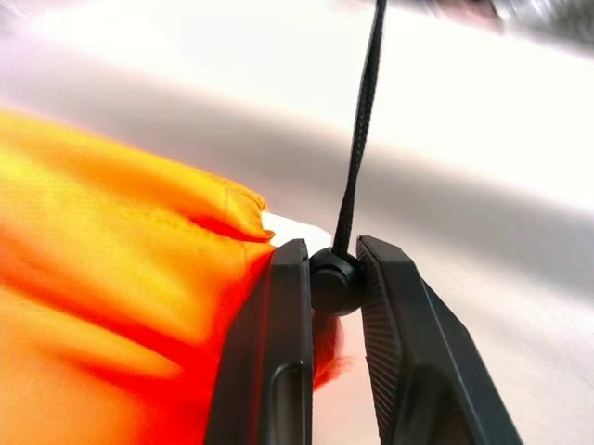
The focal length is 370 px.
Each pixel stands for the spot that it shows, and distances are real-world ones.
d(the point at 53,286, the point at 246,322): 49 millimeters
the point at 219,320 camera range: 87 millimeters
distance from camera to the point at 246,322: 68 millimeters
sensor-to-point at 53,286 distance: 83 millimeters
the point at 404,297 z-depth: 69 millimeters
